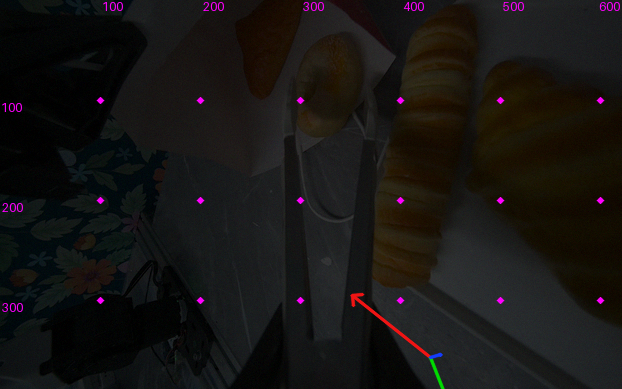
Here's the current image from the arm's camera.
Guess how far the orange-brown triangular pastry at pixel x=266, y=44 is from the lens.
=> 0.277 meters
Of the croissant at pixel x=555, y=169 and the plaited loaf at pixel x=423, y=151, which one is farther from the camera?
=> the plaited loaf
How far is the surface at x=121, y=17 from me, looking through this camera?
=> 0.133 meters
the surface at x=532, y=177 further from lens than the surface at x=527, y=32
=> no
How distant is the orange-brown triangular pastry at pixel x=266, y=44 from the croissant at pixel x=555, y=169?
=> 0.301 meters
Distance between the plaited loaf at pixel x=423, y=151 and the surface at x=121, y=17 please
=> 0.209 meters
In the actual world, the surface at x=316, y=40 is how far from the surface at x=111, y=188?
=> 0.583 meters
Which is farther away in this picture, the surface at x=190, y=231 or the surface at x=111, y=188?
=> the surface at x=111, y=188
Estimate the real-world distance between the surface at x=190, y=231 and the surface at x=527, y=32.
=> 0.516 meters
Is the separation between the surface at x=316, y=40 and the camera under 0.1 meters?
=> no
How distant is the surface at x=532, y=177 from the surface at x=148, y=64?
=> 0.248 meters
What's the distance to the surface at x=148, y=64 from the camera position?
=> 0.154 meters
